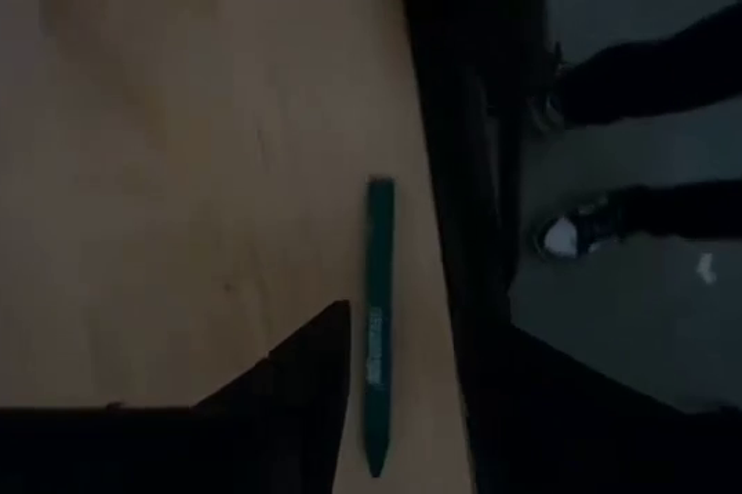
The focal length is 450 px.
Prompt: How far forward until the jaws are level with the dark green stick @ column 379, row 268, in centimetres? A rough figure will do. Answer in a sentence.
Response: Along the gripper's pointing direction, the dark green stick @ column 379, row 268 lies ahead of the fingertips by 4 cm.

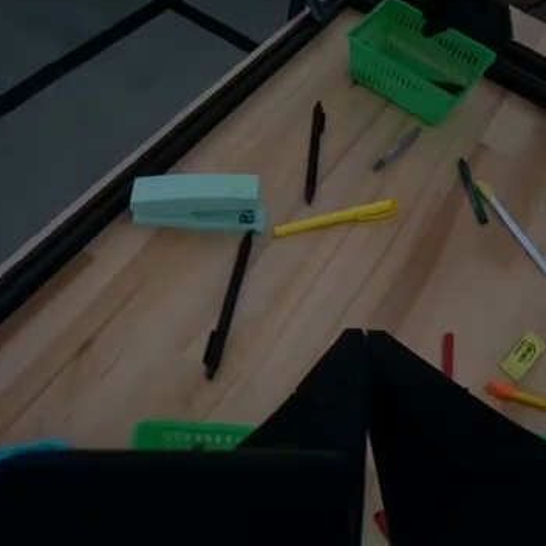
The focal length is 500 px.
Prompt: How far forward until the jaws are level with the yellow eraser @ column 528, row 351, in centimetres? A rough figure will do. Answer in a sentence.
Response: Along the gripper's pointing direction, the yellow eraser @ column 528, row 351 lies ahead of the fingertips by 31 cm.

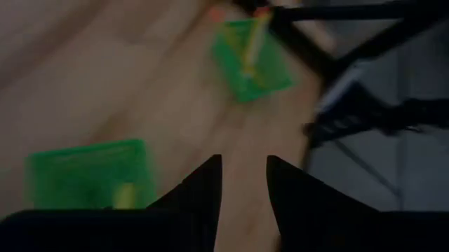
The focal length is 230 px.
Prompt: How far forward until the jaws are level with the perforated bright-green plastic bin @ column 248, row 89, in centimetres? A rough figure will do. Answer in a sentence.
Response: Along the gripper's pointing direction, the perforated bright-green plastic bin @ column 248, row 89 lies ahead of the fingertips by 31 cm.

